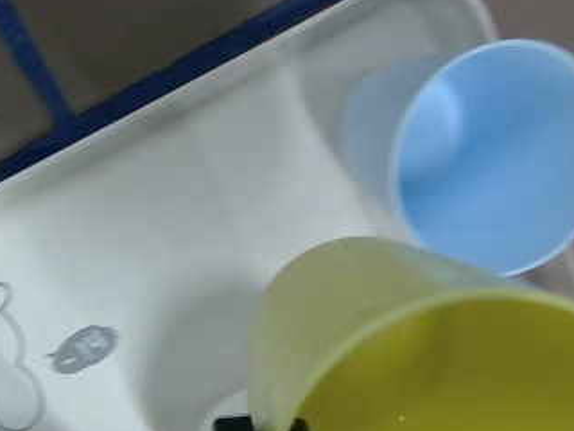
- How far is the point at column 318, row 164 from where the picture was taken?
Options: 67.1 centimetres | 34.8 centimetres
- 34.8 centimetres
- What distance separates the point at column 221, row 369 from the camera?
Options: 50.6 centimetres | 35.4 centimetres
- 35.4 centimetres
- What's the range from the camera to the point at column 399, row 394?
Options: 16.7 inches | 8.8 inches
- 8.8 inches
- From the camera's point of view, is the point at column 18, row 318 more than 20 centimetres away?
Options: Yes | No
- Yes
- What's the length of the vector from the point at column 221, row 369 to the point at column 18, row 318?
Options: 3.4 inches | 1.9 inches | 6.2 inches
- 3.4 inches
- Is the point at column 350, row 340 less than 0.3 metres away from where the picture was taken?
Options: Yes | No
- Yes
